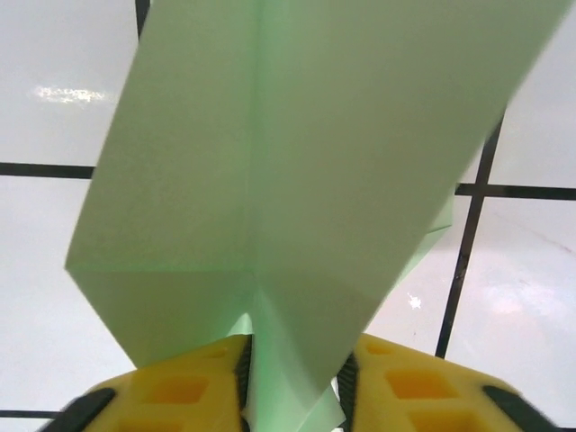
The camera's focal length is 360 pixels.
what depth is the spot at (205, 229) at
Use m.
0.090
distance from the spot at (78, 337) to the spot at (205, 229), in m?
0.080
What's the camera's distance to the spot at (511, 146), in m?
0.106
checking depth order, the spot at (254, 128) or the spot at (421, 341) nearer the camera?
spot at (254, 128)
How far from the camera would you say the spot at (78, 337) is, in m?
0.129
